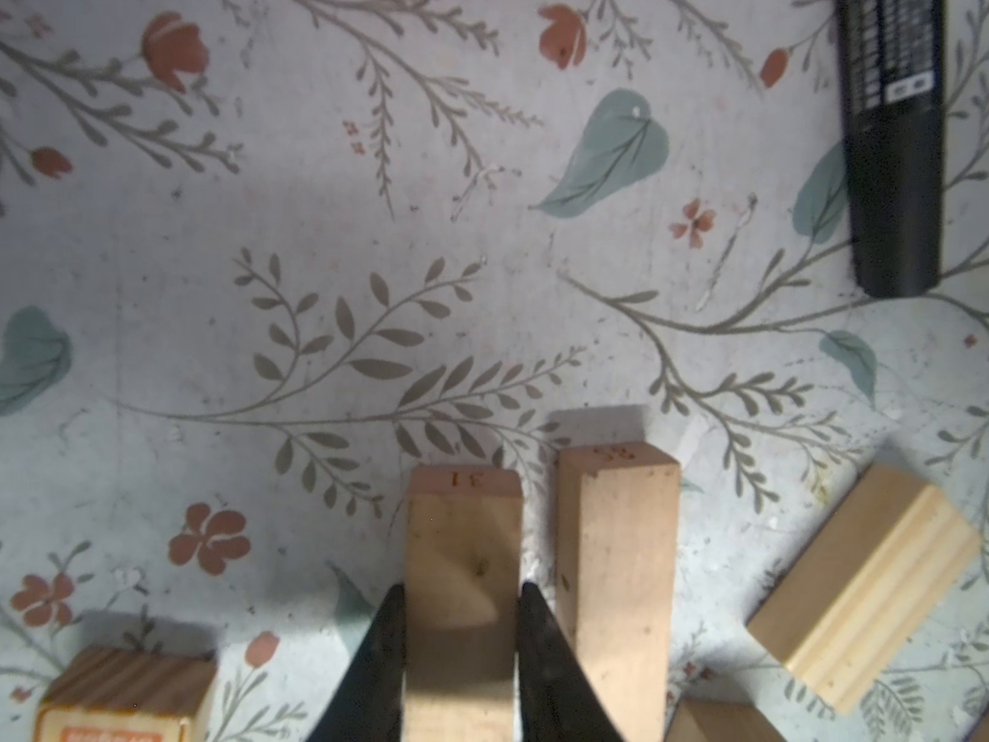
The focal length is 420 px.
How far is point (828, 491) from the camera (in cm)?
12.1
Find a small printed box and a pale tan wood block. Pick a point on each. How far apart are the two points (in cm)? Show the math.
Small printed box: pixel (122, 696), depth: about 8.7 cm
Pale tan wood block: pixel (890, 551), depth: about 11.0 cm
Gap in the image plane: about 18.4 cm
Depth gap = 11.0 - 8.7 = 2.3 cm
Total distance = sqrt(gap in the image plane^2 + depth gap^2) = sqrt(18.4^2 + 2.3^2) = 18.5 cm
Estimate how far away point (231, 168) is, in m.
0.084
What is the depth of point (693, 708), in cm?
12.2
